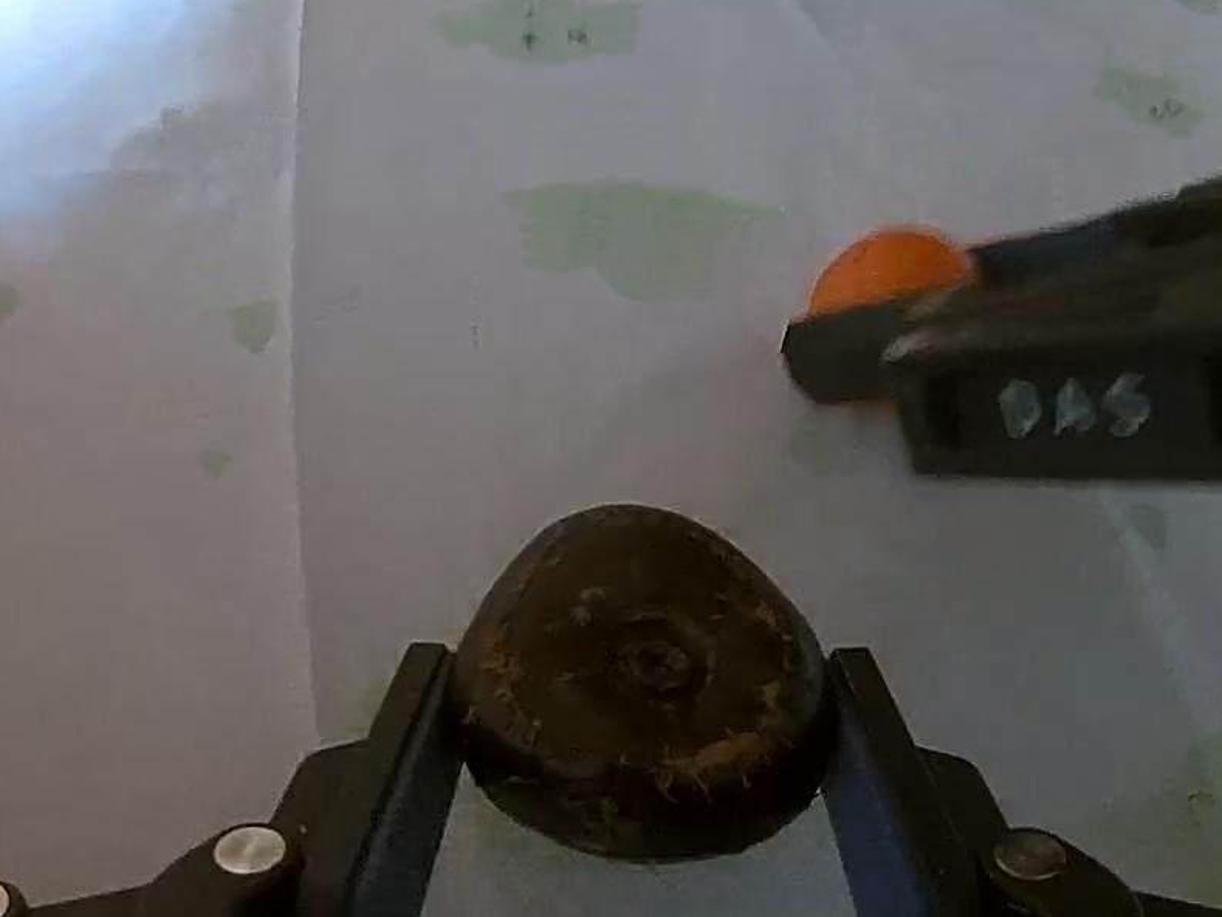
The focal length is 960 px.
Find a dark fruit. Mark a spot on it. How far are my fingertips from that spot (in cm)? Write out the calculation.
Where the fingertips would meet: pixel (633, 664), depth ≈ 13.1 cm
Dark fruit: pixel (638, 682), depth ≈ 10.6 cm
Forward = object depth − fingertip depth = 10.6 − 13.1 = -2.5 cm
Right of the fingertips ≈ 0.1 cm
Down from the fingertips ≈ -0.4 cm
Distance = √(forward² + right² + down²) = √((-2.5)² + 0.1² + (-0.4)²) = 2.5 cm
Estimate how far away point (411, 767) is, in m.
0.090
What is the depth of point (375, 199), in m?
0.225
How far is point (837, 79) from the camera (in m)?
0.292
